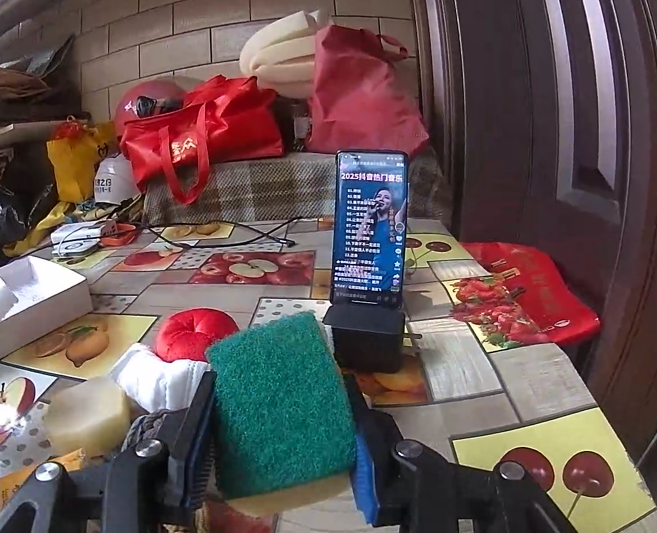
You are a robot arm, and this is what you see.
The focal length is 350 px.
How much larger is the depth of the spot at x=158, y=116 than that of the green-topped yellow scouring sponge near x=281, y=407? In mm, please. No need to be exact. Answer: Around 646 millimetres
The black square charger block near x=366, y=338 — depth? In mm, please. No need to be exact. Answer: Around 263 millimetres
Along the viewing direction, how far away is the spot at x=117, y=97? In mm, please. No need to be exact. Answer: Around 1001 millimetres
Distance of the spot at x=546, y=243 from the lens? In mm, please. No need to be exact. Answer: Around 655 millimetres
